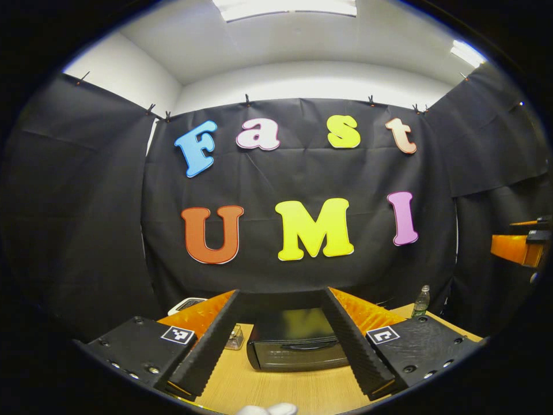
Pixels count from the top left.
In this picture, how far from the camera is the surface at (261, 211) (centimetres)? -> 75.4
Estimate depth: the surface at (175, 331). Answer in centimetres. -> 6.2
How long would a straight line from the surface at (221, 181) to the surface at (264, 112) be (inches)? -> 18.9
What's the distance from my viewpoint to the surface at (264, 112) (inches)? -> 33.6
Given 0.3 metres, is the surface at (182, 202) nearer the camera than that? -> No
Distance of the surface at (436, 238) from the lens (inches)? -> 25.7
